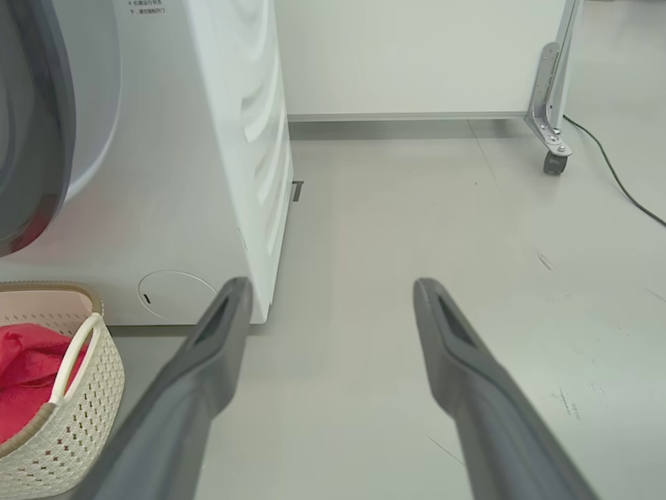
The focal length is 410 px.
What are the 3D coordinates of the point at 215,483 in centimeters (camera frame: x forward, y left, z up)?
(44.3, 13.5, -26.7)

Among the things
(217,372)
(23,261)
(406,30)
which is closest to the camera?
(217,372)

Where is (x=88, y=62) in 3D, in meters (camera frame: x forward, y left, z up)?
(0.382, 0.227, 0.174)

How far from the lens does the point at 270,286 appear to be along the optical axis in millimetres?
629

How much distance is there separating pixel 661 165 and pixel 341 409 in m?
0.929

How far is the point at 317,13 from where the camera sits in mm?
907

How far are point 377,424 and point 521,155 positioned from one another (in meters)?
0.786

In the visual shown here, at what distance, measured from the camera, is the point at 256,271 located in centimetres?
54.3

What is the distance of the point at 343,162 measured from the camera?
1.026 meters

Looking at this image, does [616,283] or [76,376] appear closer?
[76,376]

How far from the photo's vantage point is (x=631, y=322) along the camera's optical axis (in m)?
0.599

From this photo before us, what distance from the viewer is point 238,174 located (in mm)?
471

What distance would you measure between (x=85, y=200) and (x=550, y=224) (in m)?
0.769

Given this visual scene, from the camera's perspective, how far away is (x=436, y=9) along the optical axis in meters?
0.899

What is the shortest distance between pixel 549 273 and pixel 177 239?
0.584m

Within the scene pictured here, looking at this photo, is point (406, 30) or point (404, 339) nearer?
point (404, 339)

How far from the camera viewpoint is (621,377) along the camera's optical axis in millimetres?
529

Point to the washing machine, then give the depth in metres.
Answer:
(191,119), 0.399 metres
